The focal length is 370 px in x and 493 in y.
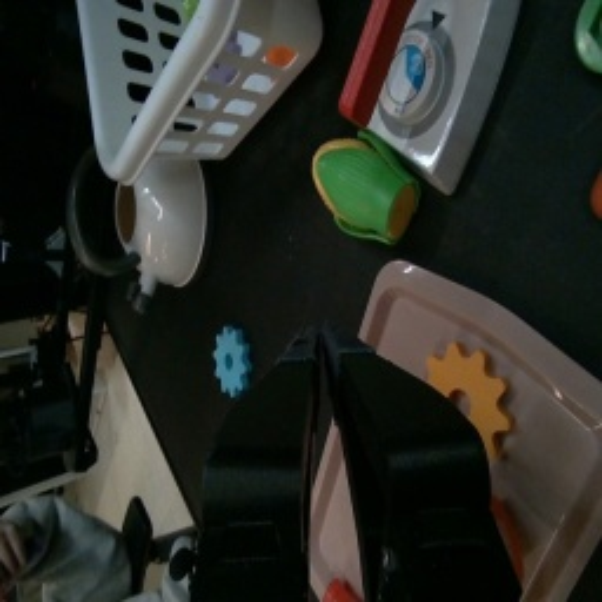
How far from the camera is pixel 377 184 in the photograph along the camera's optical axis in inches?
8.60

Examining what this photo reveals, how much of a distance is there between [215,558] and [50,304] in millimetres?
830

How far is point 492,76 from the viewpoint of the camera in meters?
0.201

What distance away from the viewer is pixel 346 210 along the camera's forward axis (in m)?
0.235

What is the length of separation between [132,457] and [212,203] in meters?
1.844

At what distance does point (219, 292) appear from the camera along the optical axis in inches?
15.48

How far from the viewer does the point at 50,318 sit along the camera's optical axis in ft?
2.482

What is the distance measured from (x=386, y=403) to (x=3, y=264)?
0.790 meters

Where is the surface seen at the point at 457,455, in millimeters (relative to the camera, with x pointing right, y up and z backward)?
(30, -23, -72)

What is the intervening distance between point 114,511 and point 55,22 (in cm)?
220.7

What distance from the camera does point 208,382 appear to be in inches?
16.42

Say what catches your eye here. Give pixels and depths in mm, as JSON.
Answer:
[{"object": "kitchen timer", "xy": [433, 59], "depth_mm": 196}, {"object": "white cup", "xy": [154, 224], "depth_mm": 366}]

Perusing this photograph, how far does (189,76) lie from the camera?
0.741ft

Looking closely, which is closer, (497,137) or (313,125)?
(497,137)

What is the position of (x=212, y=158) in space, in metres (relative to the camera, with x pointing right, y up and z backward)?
(-0.086, 0.101, -0.352)

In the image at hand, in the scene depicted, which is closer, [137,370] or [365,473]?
[365,473]

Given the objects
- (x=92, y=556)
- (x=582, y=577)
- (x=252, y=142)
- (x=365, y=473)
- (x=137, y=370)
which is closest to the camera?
(x=365, y=473)

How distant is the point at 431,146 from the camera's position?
0.208 m
